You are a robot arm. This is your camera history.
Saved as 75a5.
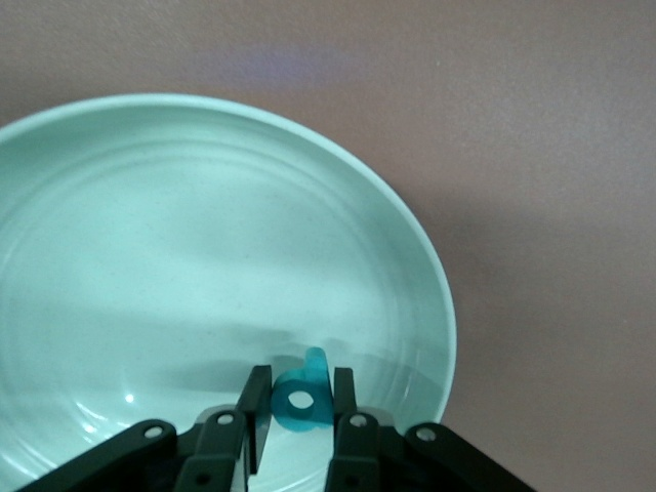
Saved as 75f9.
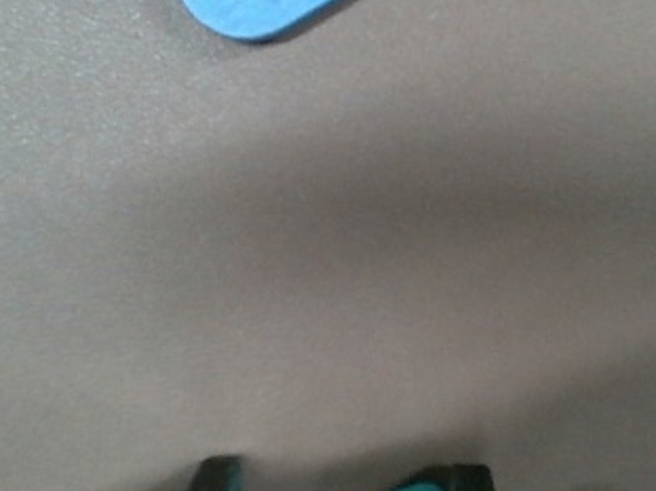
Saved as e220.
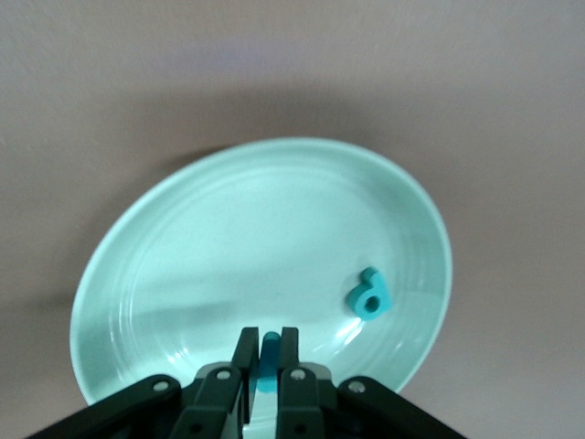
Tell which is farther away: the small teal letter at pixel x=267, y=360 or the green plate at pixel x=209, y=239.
the green plate
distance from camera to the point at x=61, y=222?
6.2 inches
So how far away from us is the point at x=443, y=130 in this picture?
7.8 inches
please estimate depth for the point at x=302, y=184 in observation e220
7.1 inches
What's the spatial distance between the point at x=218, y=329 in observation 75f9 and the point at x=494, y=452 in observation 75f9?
2.3 inches
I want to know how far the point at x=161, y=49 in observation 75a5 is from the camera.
5.3 inches
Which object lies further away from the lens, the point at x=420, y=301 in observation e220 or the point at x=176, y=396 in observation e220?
the point at x=420, y=301 in observation e220
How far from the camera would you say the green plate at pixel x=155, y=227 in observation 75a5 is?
5.8 inches
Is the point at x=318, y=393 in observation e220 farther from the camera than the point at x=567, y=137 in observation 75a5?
no
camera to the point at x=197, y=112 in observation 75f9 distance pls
5.9 inches
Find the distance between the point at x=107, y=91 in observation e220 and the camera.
5.7 inches
